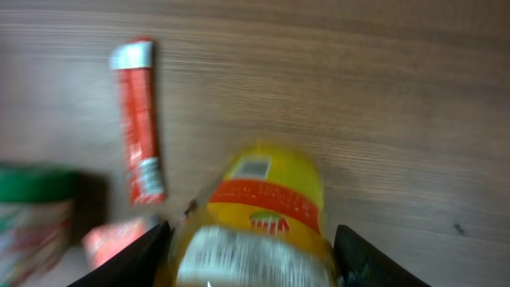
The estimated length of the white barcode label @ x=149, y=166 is 33 mm.
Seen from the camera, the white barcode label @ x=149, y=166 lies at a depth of 232 mm.
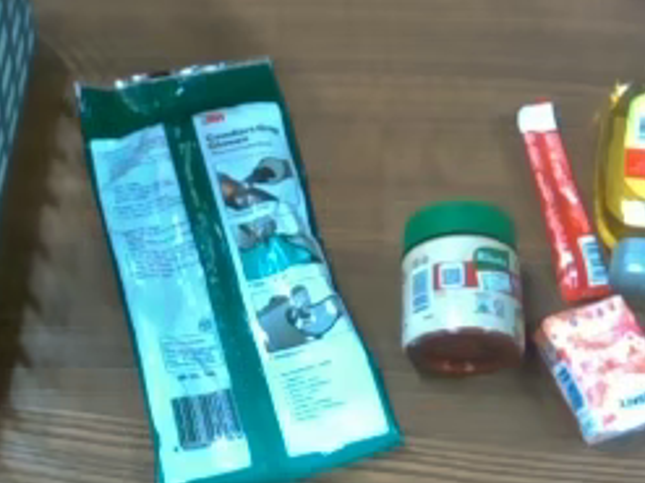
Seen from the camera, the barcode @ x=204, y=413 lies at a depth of 474 mm.
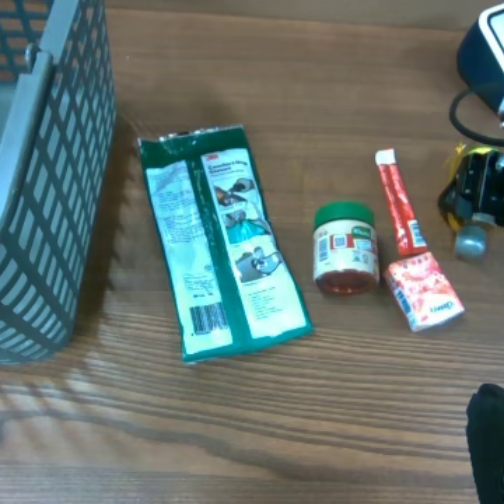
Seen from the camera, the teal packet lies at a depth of 488 mm.
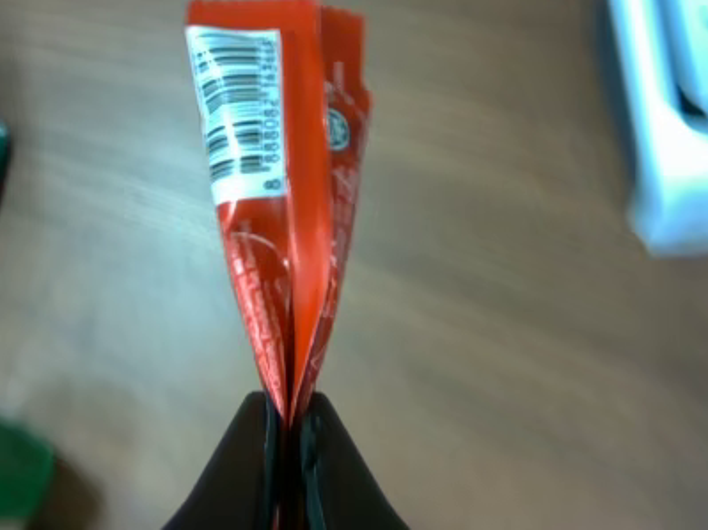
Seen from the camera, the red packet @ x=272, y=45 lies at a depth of 97 mm.
